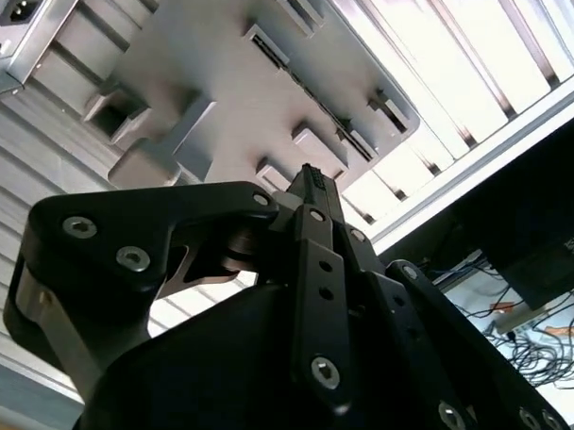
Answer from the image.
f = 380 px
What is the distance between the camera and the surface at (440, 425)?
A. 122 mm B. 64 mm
B.

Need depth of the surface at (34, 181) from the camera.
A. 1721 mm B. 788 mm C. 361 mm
C.

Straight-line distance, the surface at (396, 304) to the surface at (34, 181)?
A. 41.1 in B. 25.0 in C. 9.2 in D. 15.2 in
D.

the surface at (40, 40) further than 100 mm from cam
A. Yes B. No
A.

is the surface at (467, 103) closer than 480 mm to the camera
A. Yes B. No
A.

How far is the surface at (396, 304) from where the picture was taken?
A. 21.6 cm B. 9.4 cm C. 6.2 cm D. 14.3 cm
B.

